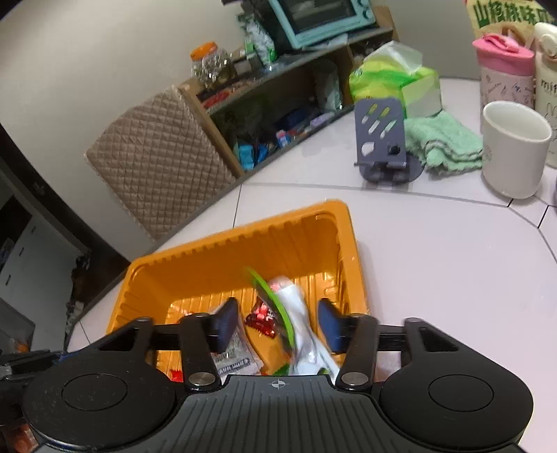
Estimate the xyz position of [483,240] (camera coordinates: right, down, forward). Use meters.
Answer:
(0.200, 0.000, 0.195)

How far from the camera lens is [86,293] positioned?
200.2cm

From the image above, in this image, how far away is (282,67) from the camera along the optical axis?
2.395 feet

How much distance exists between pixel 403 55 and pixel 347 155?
0.613 feet

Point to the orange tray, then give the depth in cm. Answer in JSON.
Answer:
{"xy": [222, 244], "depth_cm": 25.1}

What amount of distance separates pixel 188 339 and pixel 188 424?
0.125 ft

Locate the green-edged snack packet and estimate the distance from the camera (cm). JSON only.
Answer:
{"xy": [282, 315], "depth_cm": 20.6}

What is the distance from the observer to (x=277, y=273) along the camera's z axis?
264 millimetres

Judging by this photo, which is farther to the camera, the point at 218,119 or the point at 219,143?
the point at 218,119

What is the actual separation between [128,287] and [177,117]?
29.27 inches

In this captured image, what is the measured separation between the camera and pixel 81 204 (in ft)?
3.248

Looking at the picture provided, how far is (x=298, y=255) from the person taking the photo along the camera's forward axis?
24.7cm

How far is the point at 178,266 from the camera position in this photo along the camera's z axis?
278 millimetres

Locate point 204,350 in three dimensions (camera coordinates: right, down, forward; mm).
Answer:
(-22, 33, 71)

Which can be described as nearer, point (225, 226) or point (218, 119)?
point (225, 226)

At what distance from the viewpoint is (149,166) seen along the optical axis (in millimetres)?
853

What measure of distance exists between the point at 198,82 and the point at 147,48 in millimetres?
307

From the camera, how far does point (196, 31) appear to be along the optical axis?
2.595 feet

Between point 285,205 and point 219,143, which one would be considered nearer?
point 285,205
